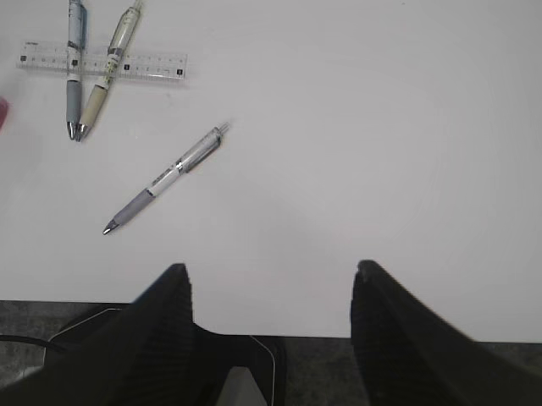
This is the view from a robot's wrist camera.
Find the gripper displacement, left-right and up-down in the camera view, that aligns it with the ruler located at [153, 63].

4.0 in to the left; 0.6 in up

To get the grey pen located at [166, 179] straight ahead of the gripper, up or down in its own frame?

down

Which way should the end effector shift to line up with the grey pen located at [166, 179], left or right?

left

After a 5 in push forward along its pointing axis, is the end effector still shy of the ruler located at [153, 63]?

yep

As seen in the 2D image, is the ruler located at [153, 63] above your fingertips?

yep

